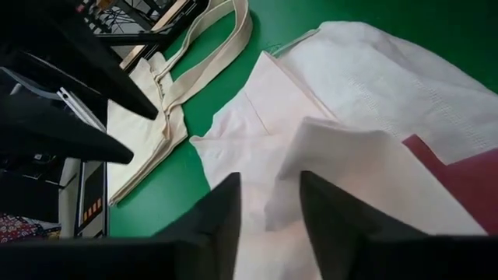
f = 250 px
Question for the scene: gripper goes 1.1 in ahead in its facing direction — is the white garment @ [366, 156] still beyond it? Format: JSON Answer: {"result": false}
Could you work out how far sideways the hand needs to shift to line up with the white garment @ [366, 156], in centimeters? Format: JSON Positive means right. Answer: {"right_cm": 4.7}
